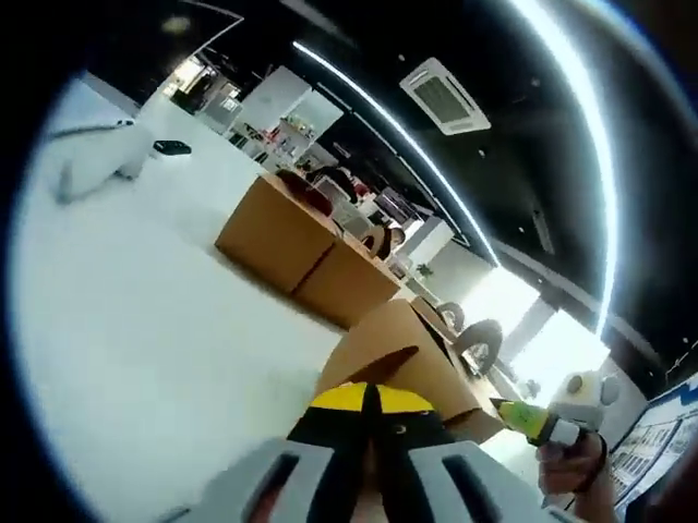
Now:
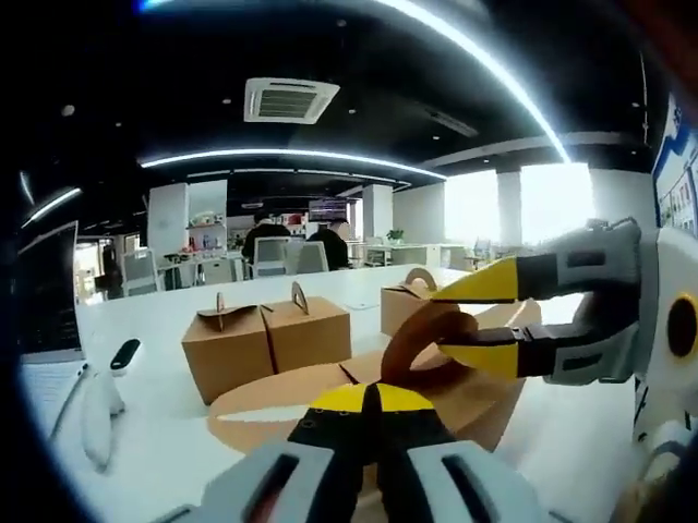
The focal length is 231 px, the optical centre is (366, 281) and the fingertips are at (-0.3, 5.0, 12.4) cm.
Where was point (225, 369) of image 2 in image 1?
[267, 237]
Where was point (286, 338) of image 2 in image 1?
[341, 258]
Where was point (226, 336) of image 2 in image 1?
[302, 208]
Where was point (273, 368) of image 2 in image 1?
[300, 280]
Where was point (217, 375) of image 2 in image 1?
[254, 235]
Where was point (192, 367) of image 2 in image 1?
[241, 208]
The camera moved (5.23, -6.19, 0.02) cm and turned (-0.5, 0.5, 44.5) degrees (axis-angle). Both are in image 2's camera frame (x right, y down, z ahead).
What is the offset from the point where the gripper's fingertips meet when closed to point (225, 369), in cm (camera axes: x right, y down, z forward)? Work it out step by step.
In image 1: (267, 237)
Lens distortion: too large to triangulate
Estimated depth ≈ 19.9 cm
Right of the camera ≈ -15.0 cm
Down from the camera ≈ 9.4 cm
From the fingertips = (right, down, depth) - fingertips = (-15.0, 9.4, 19.9) - (-0.3, 5.0, 12.4) = (-14.7, 4.4, 7.5) cm
Between the fingers? no
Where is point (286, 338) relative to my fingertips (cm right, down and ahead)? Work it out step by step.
In image 1: (341, 258)
Lens distortion: too large to triangulate
Estimated depth ≈ 23.5 cm
Right of the camera ≈ -8.7 cm
Down from the camera ≈ 6.2 cm
From the fingertips = (right, down, depth) - fingertips = (-8.7, 6.2, 23.5) - (-0.3, 5.0, 12.4) = (-8.4, 1.2, 11.1) cm
Between the fingers? no
